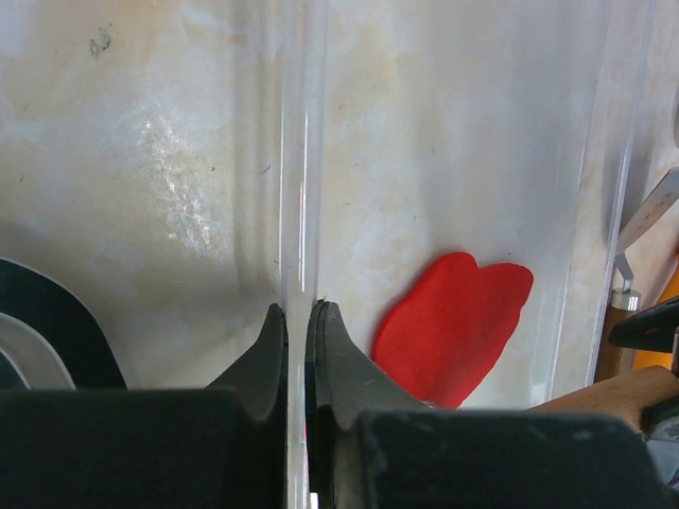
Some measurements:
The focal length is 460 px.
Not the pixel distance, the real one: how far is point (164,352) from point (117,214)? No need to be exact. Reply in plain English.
Point (164,352) and point (117,214) are 4 cm apart.
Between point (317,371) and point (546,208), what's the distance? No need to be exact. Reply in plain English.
The vector from point (317,371) to point (546,208) has a length of 22 cm.
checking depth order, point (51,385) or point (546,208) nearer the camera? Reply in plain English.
Of point (51,385) and point (546,208), the shallower in depth is point (51,385).
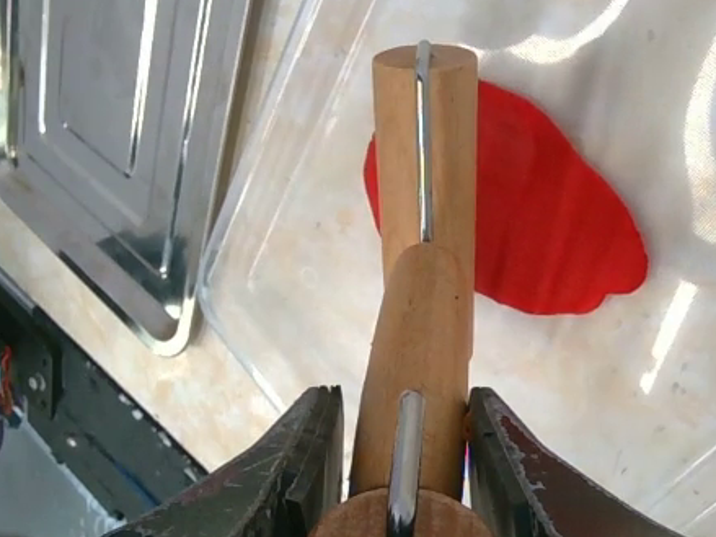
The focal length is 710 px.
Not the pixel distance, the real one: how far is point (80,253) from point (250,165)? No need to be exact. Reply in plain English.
Point (80,253) and point (250,165) are 18 cm apart.
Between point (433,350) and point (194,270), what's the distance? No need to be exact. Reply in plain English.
The vector from point (433,350) to point (194,270) has a length of 28 cm.
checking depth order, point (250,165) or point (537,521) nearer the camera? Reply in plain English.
Of point (250,165) and point (537,521), the shallower in depth is point (537,521).
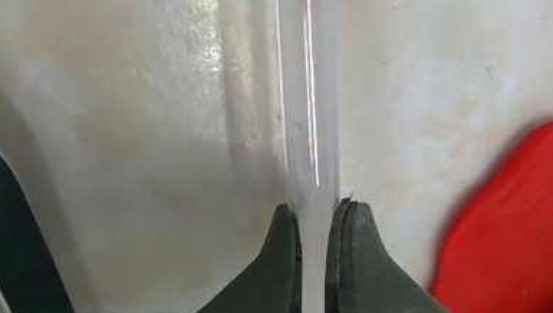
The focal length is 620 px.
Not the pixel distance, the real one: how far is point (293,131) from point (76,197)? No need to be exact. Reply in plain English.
Point (293,131) and point (76,197) are 5 cm apart.
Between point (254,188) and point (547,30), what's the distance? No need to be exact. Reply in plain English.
The vector from point (254,188) to point (547,30) has a length of 11 cm.
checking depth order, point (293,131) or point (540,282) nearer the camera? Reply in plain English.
Of point (293,131) and point (540,282), the shallower in depth is point (293,131).
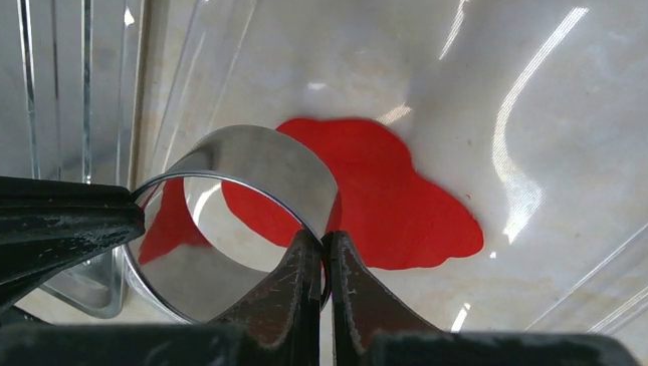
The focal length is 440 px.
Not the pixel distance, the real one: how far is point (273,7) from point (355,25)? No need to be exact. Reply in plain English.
Point (273,7) and point (355,25) are 4 cm apart.
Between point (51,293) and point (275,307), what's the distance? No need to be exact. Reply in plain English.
The vector from point (51,293) to point (275,307) has a length of 38 cm.
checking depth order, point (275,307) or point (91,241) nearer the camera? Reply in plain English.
Of point (275,307) and point (91,241), the shallower in depth is point (275,307).
